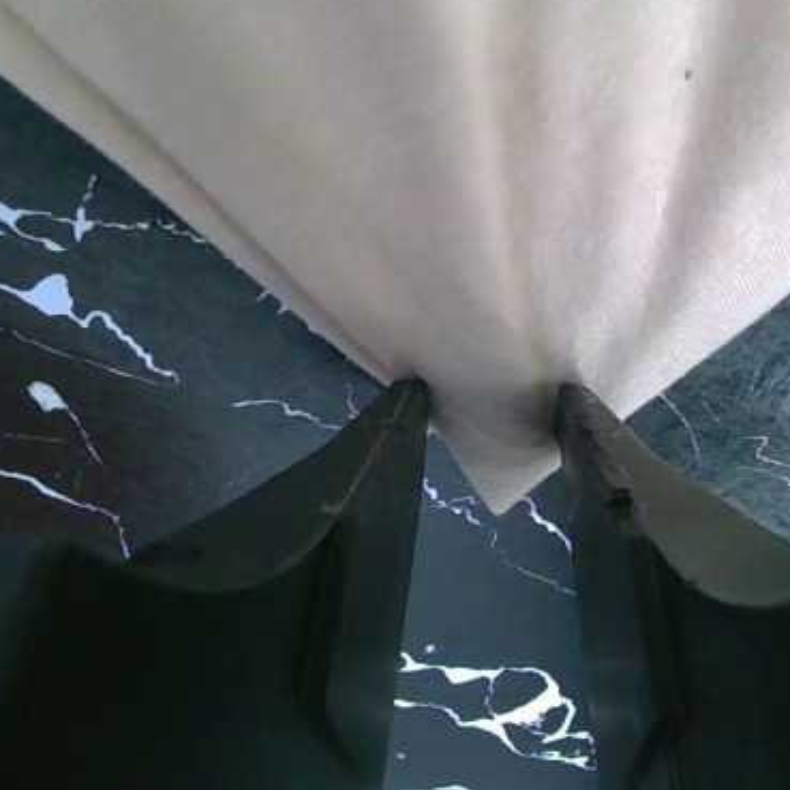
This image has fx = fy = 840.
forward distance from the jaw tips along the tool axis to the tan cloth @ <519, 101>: 2.1 cm
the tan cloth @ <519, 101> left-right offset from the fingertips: 0.5 cm right
